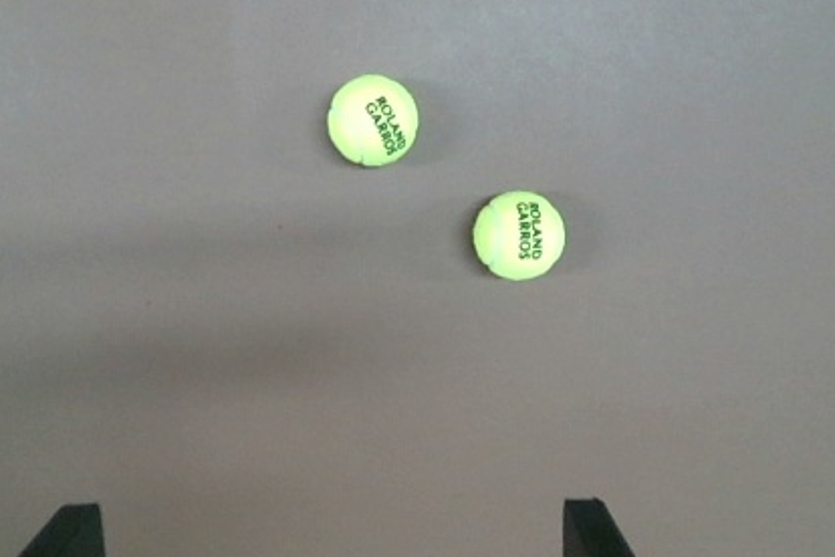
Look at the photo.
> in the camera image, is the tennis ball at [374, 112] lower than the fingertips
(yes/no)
No.
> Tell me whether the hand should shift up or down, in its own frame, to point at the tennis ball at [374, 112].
Up.
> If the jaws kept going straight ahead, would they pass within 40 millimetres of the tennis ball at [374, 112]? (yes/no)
No.
